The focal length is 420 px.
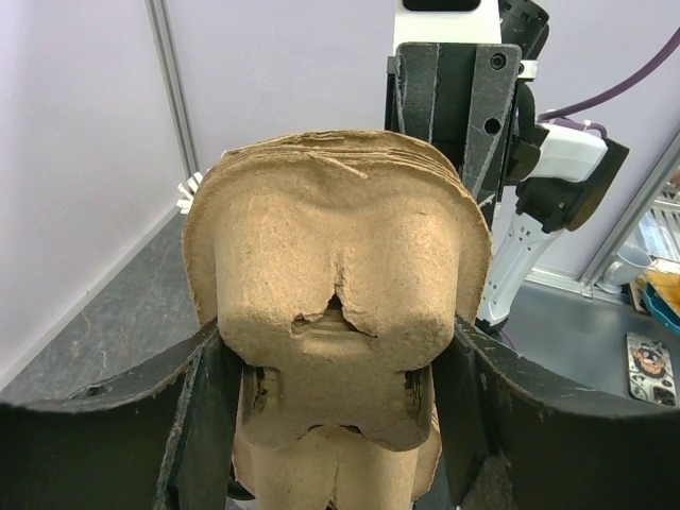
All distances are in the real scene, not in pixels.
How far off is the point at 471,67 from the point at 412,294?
155mm

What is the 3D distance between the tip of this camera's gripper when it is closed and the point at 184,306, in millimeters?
780

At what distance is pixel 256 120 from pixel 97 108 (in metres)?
0.322

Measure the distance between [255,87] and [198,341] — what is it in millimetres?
909

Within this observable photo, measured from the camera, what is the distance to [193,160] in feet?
3.579

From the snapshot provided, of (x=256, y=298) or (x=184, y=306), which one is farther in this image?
(x=184, y=306)

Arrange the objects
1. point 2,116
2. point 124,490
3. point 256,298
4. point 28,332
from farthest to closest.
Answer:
point 28,332 → point 2,116 → point 256,298 → point 124,490

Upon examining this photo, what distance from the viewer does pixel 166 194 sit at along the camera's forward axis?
105.1 cm

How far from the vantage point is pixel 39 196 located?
0.715m

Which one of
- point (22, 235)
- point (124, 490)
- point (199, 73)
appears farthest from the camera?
point (199, 73)

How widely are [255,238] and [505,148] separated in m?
0.161

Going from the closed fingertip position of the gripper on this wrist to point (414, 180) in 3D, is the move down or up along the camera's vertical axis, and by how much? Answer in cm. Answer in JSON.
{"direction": "up", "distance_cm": 4.1}

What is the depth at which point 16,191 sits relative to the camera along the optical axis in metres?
0.674

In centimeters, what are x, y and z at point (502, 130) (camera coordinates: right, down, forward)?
(7.7, -6.2, 20.4)

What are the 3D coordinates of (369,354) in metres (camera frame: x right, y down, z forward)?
(0.006, 0.027, 0.115)

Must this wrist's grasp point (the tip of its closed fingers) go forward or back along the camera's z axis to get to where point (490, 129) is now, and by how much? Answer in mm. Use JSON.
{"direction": "forward", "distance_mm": 58}

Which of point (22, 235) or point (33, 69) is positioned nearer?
point (33, 69)

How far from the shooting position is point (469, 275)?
13.7 centimetres

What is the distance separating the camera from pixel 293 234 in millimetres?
121

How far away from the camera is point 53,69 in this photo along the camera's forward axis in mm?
682

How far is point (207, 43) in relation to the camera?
872 mm

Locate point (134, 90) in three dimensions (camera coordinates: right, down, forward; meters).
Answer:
(-0.441, -0.345, 0.859)

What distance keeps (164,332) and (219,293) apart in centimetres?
76.8

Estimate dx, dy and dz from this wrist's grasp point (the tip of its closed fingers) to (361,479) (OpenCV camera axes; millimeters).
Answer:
(7, 63, 2)

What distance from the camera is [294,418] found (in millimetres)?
128

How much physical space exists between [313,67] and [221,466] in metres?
0.854

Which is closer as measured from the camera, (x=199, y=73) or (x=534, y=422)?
(x=534, y=422)
